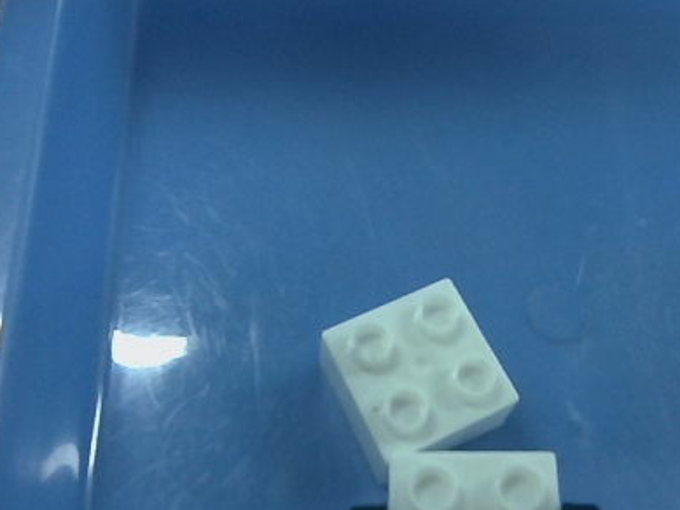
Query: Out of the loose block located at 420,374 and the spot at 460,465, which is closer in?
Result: the spot at 460,465
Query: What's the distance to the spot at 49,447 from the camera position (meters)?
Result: 0.173 meters
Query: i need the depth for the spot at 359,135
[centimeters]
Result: 22.5 centimeters
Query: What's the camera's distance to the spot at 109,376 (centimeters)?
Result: 19.1 centimeters
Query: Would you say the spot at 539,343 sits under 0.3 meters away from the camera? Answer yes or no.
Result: yes
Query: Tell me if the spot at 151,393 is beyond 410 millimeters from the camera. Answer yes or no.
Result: no
